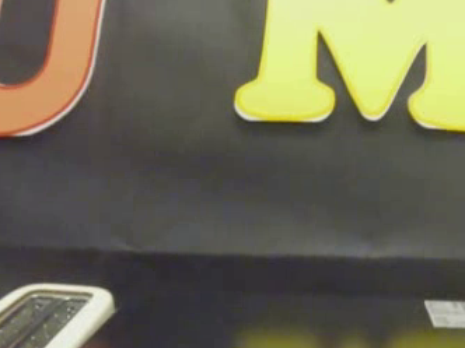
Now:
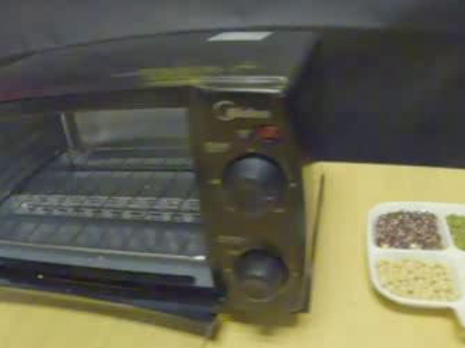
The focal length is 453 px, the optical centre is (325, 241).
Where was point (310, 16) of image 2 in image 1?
[444, 246]
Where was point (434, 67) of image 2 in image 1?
out of view
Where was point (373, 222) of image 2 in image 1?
out of view
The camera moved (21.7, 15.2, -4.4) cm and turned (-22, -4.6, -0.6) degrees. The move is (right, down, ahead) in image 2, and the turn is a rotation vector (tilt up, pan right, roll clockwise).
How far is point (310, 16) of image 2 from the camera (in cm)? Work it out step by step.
In image 1: (444, 246)
Lens distortion: too large to triangulate
Depth by eye ≈ 55.1 cm
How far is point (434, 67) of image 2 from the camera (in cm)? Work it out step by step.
In image 1: out of view, so can't triangulate
Depth by eye ≈ 58.9 cm
